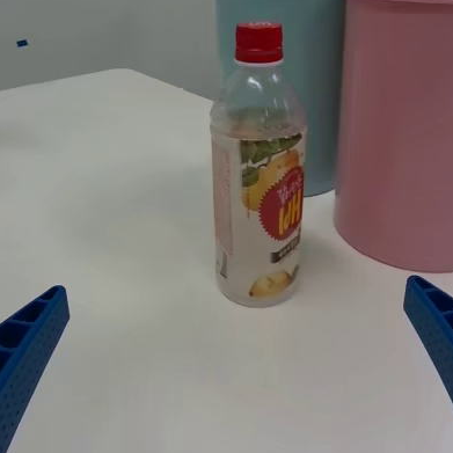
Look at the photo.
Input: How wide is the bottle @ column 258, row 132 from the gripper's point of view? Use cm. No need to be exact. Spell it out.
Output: Six centimetres
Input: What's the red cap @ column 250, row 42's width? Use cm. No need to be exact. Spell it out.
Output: Three centimetres
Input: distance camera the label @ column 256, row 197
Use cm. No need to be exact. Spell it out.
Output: Thirty-one centimetres
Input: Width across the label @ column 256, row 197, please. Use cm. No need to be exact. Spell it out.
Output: Six centimetres
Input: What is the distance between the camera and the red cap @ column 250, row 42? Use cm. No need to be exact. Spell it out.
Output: Twenty-eight centimetres
